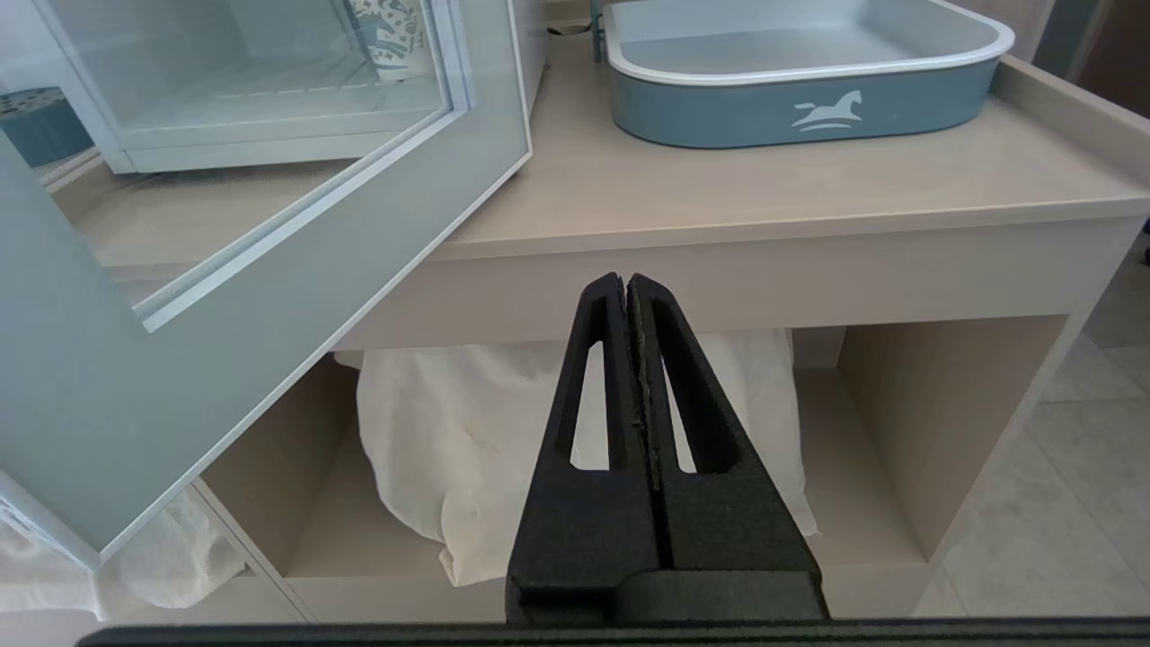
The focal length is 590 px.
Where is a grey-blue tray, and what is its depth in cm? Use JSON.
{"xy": [800, 72], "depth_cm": 45.5}
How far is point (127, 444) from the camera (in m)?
0.21
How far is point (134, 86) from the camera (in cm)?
51.3
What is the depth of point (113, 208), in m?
0.50
